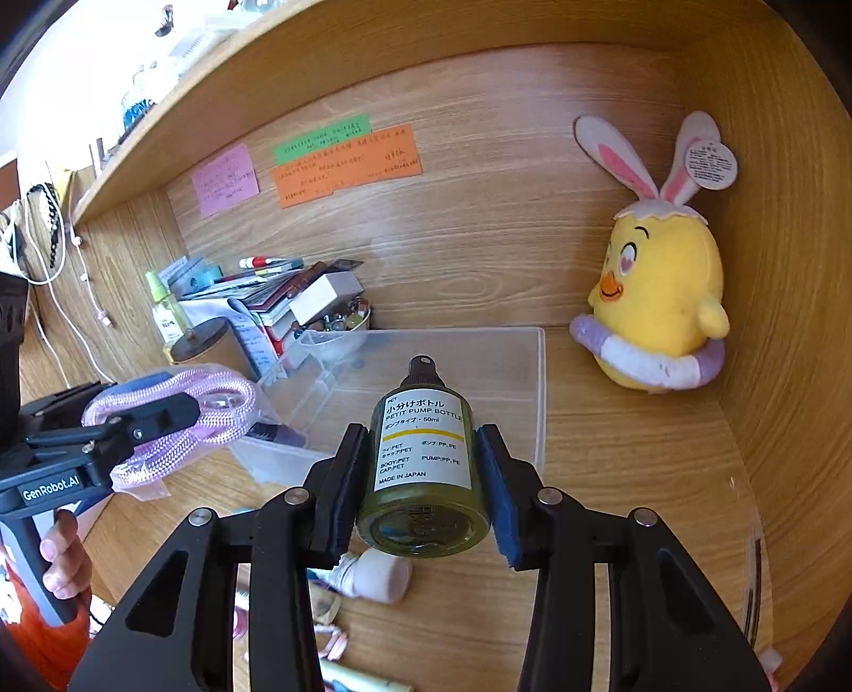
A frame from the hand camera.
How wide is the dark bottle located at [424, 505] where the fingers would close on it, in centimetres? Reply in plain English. Measured across, the dark bottle located at [424, 505] comes to 3.2 centimetres.
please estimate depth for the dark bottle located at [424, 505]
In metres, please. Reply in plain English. The dark bottle located at [424, 505] has a depth from the camera of 0.080 metres.
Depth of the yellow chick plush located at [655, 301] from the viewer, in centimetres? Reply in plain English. The camera sees the yellow chick plush located at [655, 301] at a depth of 20.7 centimetres.
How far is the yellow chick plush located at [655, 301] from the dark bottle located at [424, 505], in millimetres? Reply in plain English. The segment joining the yellow chick plush located at [655, 301] and the dark bottle located at [424, 505] has a length of 237 millimetres.
